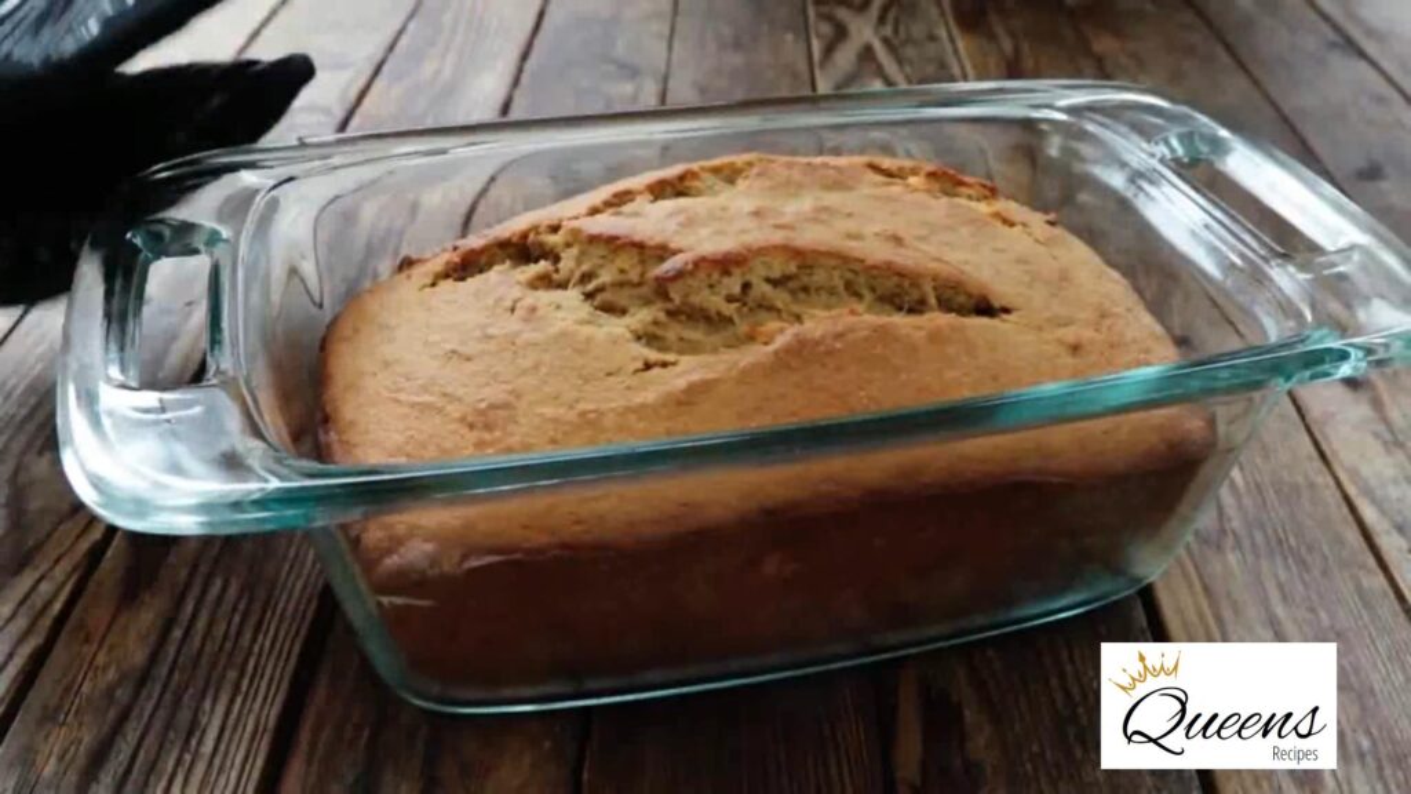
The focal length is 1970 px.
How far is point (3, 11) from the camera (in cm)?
56.9
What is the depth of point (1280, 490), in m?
0.572
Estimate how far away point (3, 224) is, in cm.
55.8
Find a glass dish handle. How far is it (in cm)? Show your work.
Position in the image: (126, 386)
Endpoints: (142, 222), (168, 530)
Size in the image = sqrt((168 - 142)^2 + (530 - 222)^2) = 309 px
Real size ≈ 7.5 cm
Distance = focal length * real size / size in the image = 1970 * 7.5 / 309 = 47.8 cm
